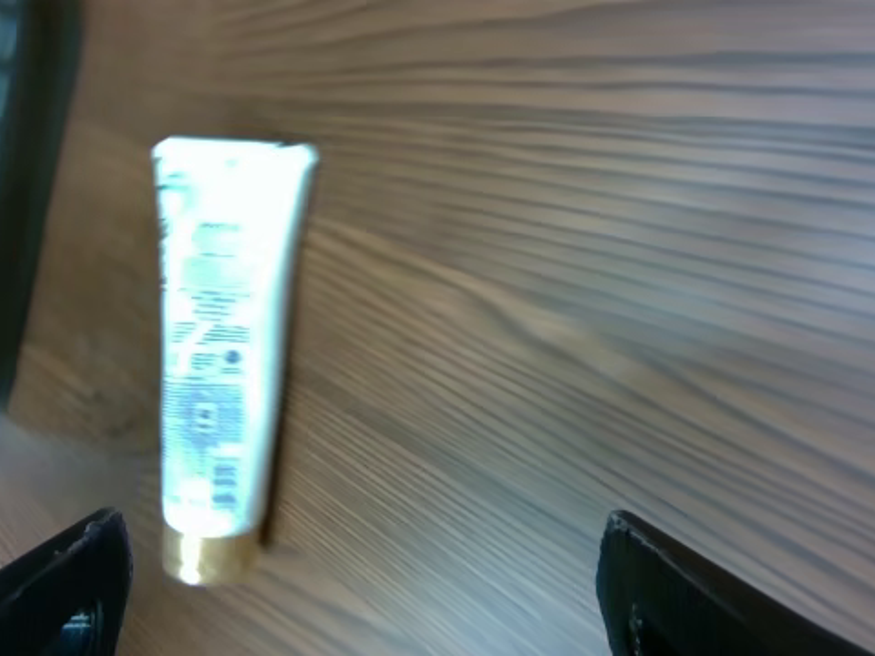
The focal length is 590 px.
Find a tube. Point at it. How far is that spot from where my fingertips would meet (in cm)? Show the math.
Where the fingertips would meet: at (359, 542), depth: about 9.5 cm
Tube: at (230, 183), depth: about 28.6 cm
Ahead = object depth - fingertip depth = 28.6 - 9.5 = 19.1 cm
Right of the fingertips: about -6.3 cm
Down from the fingertips: about -10.4 cm
Straight-line distance = sqrt(ahead^2 + right^2 + down^2) = sqrt(19.1^2 + (-6.3)^2 + (-10.4)^2) = 22.6 cm
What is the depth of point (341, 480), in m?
0.288
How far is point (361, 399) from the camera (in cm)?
27.9
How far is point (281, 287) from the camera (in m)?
0.288
